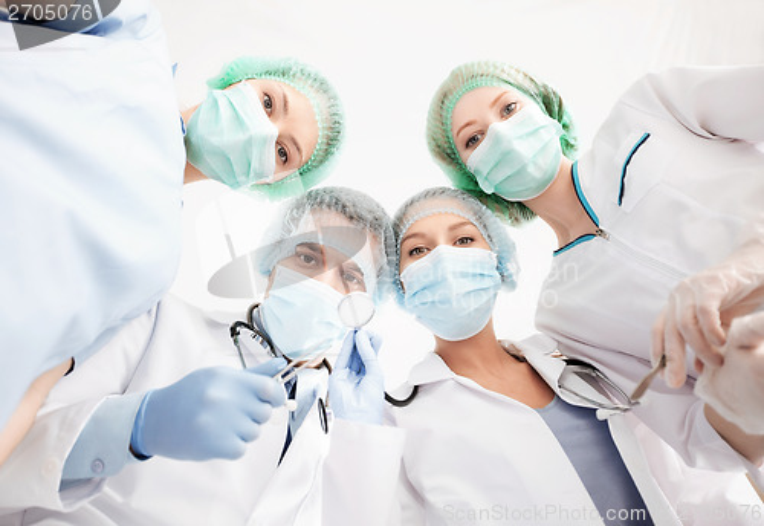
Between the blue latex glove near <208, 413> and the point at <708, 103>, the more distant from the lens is the point at <708, 103>.
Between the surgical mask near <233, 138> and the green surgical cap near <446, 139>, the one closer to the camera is the surgical mask.
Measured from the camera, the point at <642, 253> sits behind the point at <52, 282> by 323 mm.
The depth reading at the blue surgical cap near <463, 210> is 1237 mm.
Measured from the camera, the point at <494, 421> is 1080 mm away.
